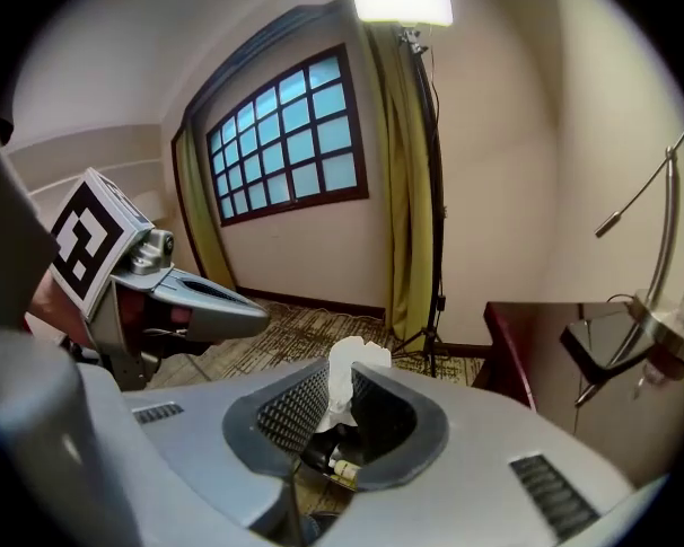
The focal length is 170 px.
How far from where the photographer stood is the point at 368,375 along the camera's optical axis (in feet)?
0.277

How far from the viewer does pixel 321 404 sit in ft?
0.291

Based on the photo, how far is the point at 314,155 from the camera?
1.043 m

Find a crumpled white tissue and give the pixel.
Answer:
(348, 365)

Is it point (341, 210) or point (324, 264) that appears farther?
point (324, 264)

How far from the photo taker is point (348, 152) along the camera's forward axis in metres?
0.954

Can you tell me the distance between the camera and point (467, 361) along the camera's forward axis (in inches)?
31.43

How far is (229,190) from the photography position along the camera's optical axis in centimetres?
150.4

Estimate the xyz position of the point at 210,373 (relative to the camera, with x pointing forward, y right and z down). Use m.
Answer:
(0.922, -0.931, 0.713)

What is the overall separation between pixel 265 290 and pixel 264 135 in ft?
5.005

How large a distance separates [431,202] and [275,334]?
137.4 cm

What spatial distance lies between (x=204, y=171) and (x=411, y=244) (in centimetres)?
239.9

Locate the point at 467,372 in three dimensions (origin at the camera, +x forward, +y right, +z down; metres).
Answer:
(0.734, 0.695, 0.549)

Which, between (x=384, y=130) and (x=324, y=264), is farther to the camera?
(x=324, y=264)

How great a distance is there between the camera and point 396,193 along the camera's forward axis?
0.787 metres

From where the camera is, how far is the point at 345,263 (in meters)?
1.251

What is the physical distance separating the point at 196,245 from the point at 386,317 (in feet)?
7.329

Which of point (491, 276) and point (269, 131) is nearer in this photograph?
point (491, 276)
